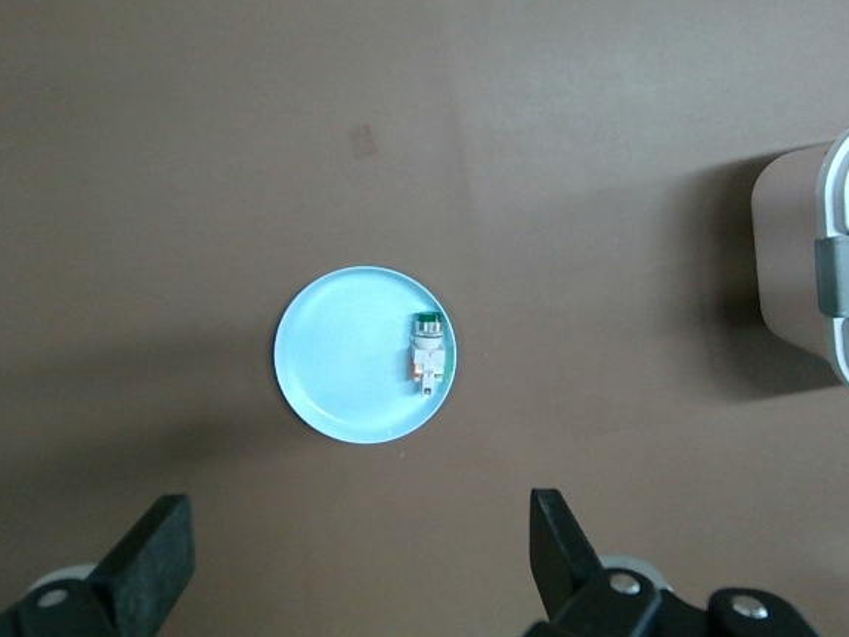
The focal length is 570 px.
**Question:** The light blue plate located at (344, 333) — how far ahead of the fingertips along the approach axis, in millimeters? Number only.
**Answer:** 425

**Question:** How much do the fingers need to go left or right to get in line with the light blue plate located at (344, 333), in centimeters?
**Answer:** left by 4.8

